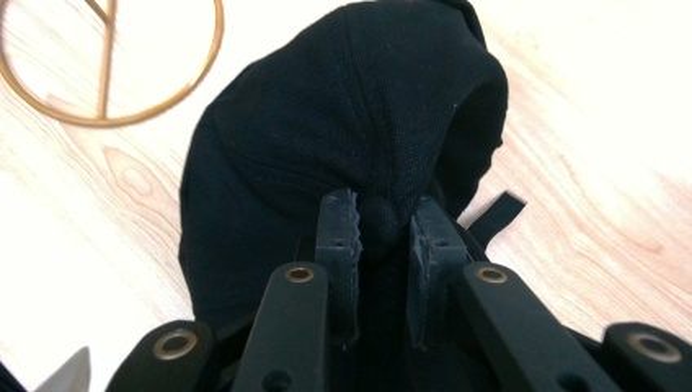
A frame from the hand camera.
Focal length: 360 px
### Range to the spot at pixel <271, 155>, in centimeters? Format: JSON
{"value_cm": 13.1}

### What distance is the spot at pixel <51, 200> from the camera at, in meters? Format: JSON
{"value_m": 0.232}

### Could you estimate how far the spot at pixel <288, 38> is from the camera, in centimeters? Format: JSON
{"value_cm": 26.1}

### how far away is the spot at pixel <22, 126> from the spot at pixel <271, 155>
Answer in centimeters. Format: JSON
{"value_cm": 22.2}

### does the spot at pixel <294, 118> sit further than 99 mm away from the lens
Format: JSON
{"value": true}

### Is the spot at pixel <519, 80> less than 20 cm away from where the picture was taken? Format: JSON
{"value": false}

